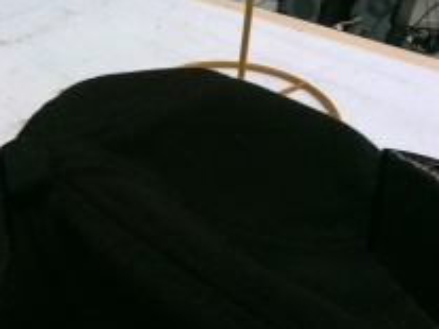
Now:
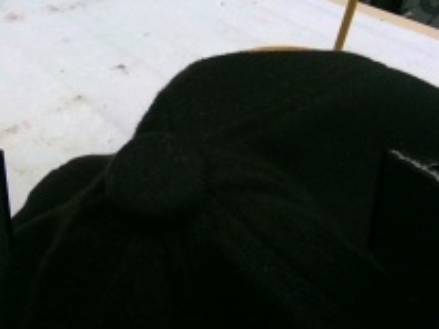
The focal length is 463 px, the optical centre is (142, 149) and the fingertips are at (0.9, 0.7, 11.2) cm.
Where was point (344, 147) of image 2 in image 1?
[188, 141]
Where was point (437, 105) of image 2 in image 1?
[264, 103]
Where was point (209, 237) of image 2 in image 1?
[57, 206]
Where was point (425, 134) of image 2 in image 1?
[253, 127]
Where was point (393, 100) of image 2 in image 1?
[227, 103]
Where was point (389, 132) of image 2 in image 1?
[225, 127]
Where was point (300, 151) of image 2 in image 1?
[150, 147]
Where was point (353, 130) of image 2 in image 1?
[195, 128]
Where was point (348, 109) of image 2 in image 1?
[191, 112]
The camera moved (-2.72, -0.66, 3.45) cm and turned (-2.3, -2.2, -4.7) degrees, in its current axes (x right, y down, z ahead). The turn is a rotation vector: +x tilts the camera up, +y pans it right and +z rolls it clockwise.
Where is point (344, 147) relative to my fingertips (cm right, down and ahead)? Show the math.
Match in image 1: (188, 141)
Lens distortion: small
Without the rotation = (188, 141) rotated by (2.3, 2.2, 4.7) degrees = (207, 127)
Parallax in x = 207 - 344 = -137 px
Pixels from centre = 207 - 142 = 65 px
Depth = (focal length * move right - pixels from centre * move ahead) / parallax = (463 * (-2.72) - 65 * 3.45) / (-137) = (-1259.36 - 224.25) / (-137) = -1483.61 / (-137) = 10.8 cm
Right of the camera = (x - centre x) * depth / focal length = (344 - 142) * 10.8 / 463 = 4.7 cm
Down from the camera = (y - centre y) * depth / focal length = (147 - 149) * 10.8 / 463 = 0.0 cm
Offset = (right, down, depth) - fingertips = (4.7, 0.0, 10.8) - (0.9, 0.7, 11.2) = (3.8, -0.7, -0.4) cm
Between the fingers? maybe
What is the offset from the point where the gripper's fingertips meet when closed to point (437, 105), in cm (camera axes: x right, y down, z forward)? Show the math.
Match in image 1: (264, 103)
Lens distortion: small
Without the rotation = (264, 103) rotated by (2.3, 2.2, 4.7) degrees = (288, 95)
Parallax in x = 288 - 437 = -149 px
Pixels from centre = 288 - 142 = 146 px
Depth = (focal length * move right - pixels from centre * move ahead) / parallax = (463 * (-2.72) - 146 * 3.45) / (-149) = (-1259.36 - 503.7) / (-149) = -1763.06 / (-149) = 11.8 cm
Right of the camera = (x - centre x) * depth / focal length = (437 - 142) * 11.8 / 463 = 7.5 cm
Down from the camera = (y - centre y) * depth / focal length = (105 - 149) * 11.8 / 463 = -1.1 cm
Offset = (right, down, depth) - fingertips = (7.5, -1.1, 11.8) - (0.9, 0.7, 11.2) = (6.6, -1.8, 0.6) cm
Between the fingers? no
